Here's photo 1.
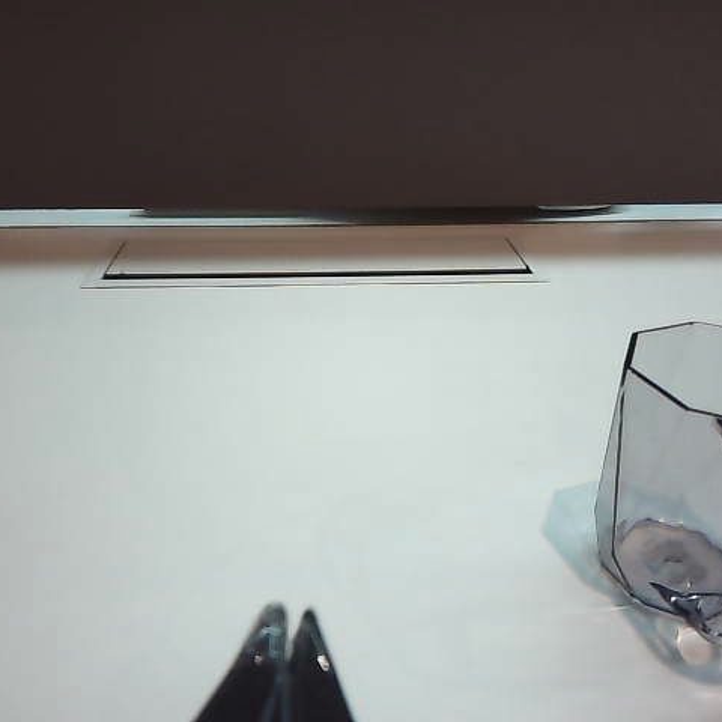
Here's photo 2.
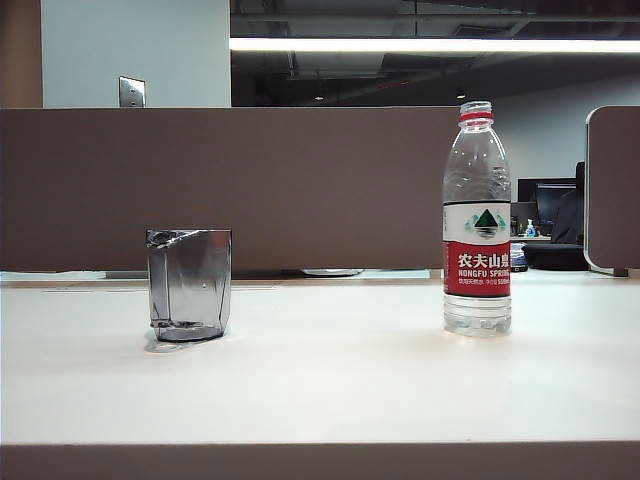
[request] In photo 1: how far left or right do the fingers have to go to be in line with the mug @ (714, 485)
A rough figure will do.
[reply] 13 cm right
